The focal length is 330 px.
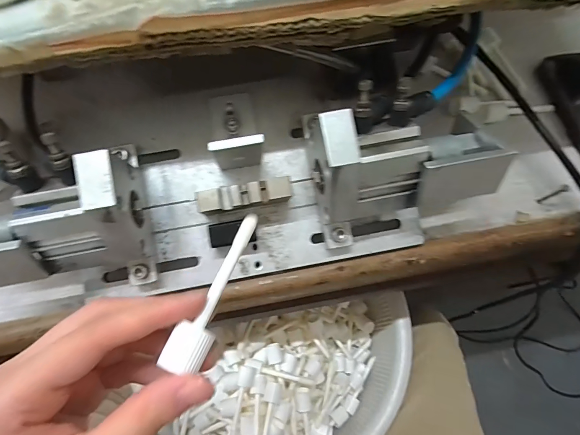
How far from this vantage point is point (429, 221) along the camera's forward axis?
0.314m

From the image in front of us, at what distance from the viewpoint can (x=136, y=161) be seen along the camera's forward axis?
255 mm

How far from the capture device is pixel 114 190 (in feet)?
0.655

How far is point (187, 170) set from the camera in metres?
0.269

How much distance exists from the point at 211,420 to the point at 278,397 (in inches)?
3.59

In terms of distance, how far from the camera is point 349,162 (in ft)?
0.705

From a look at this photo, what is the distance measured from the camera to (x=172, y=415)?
0.423 ft

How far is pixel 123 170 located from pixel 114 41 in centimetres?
8.0

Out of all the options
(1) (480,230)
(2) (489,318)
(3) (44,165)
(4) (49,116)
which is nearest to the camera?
(3) (44,165)

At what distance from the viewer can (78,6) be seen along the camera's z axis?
0.566 feet

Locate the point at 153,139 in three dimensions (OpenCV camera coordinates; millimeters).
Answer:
(-115, -65, 270)

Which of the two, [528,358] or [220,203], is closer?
[220,203]

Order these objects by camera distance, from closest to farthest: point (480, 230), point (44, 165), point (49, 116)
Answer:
point (44, 165) → point (49, 116) → point (480, 230)

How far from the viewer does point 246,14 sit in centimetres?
18.5

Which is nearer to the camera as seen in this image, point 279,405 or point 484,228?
point 484,228

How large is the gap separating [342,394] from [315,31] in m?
0.427

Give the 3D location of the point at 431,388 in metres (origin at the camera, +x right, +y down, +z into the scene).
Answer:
(0.165, 0.201, 0.404)

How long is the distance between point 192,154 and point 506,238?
27.7 centimetres

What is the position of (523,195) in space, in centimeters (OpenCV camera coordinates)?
(21.6, -2.1, 32.6)

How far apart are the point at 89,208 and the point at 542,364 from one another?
118.7cm

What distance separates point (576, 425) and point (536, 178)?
2.791ft

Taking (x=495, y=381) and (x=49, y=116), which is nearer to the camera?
(x=49, y=116)

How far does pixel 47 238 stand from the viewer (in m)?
0.206
